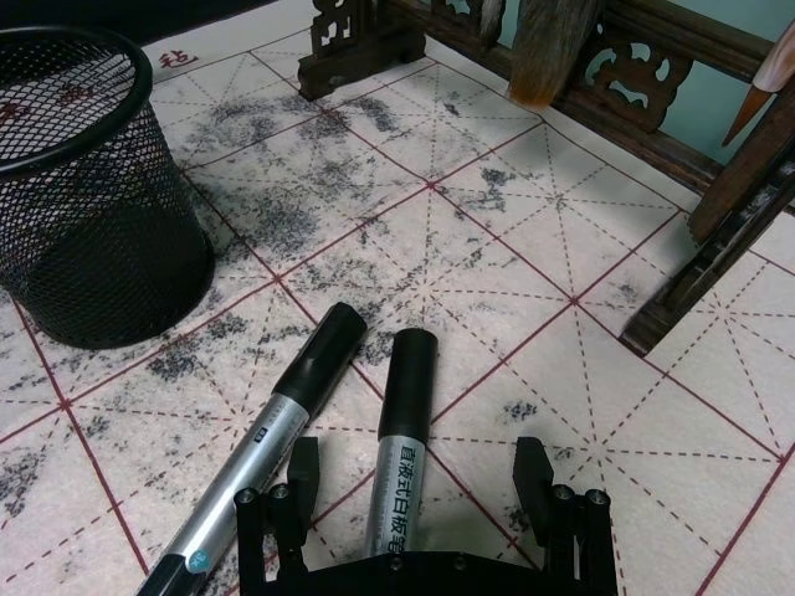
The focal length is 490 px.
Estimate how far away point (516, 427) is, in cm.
19.3
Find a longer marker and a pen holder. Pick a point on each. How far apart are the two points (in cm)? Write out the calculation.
Longer marker: at (267, 435), depth ≈ 17.5 cm
Pen holder: at (87, 186), depth ≈ 15.4 cm
Gap in the image plane ≈ 9.9 cm
Depth gap = 17.5 - 15.4 = 2.1 cm
Straight-line distance = √(gap in the image plane² + depth gap²) = √(9.9² + 2.1²) = 10.1 cm
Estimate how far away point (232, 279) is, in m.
0.233
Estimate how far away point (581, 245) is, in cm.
25.1
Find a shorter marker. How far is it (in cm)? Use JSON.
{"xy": [404, 430], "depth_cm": 17.4}
